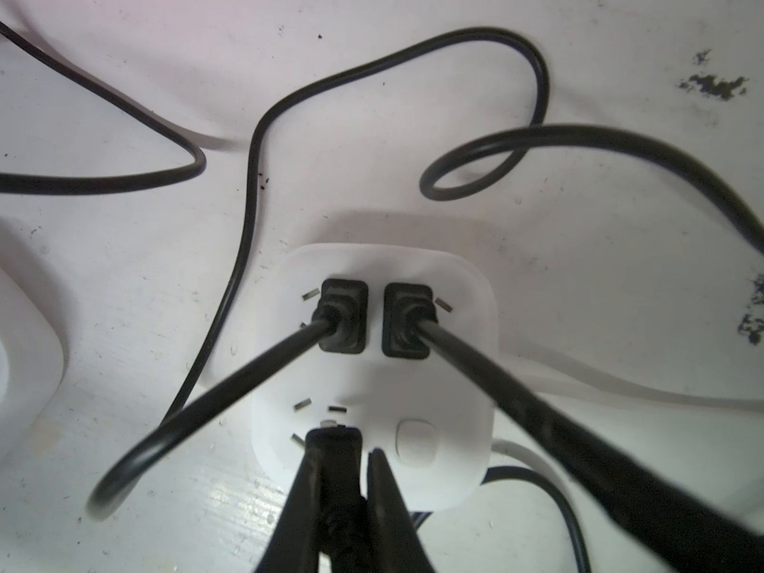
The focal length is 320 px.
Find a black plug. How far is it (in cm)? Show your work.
Pixel: (408, 299)
Opposite edges: (408, 358), (411, 284)
Size in pixels = sqrt((411 - 408)^2 + (358 - 284)^2) = 74 px
Real size: about 2.6 cm
Depth = focal length * real size / size in pixels = 320 * 2.6 / 74 = 11.2 cm
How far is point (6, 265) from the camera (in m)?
0.175
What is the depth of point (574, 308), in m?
0.152
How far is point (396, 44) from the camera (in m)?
0.165
